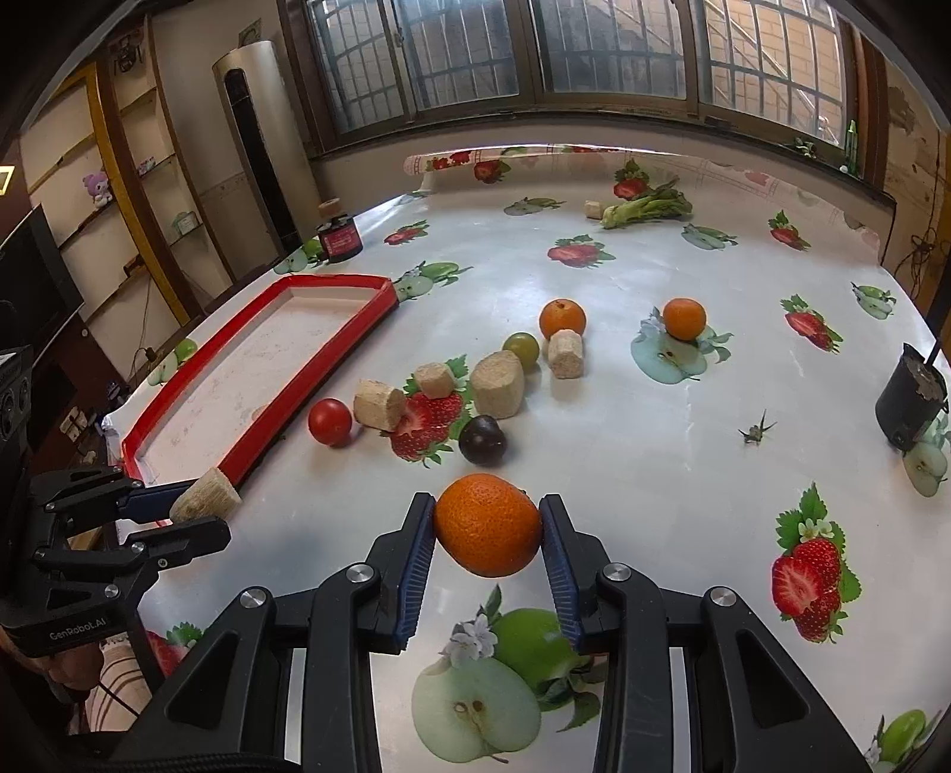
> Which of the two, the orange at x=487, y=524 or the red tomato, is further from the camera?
red tomato
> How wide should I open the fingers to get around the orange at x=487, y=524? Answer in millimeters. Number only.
35
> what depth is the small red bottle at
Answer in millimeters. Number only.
449
